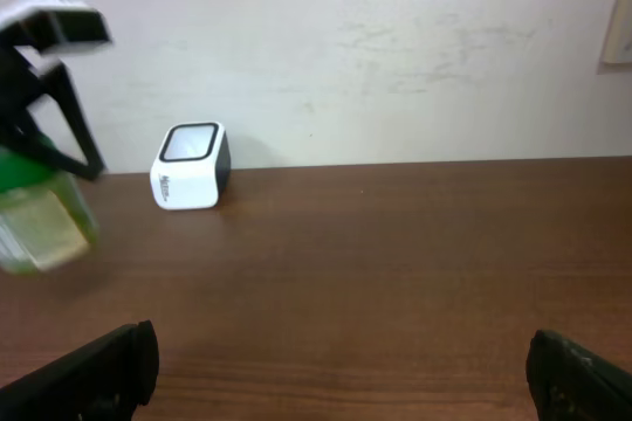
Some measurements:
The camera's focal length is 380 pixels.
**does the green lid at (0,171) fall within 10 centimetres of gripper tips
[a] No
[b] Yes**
[a]

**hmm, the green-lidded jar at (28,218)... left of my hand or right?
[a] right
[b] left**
[b]

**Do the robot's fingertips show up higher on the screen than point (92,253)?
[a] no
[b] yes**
[a]

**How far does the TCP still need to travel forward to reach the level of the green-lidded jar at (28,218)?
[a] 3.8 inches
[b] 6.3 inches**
[b]

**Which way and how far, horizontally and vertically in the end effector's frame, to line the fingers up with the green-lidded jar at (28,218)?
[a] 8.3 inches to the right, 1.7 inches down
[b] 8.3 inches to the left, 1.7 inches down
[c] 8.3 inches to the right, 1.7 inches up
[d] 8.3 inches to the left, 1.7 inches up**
[b]

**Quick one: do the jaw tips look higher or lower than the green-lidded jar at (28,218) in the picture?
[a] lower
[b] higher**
[a]

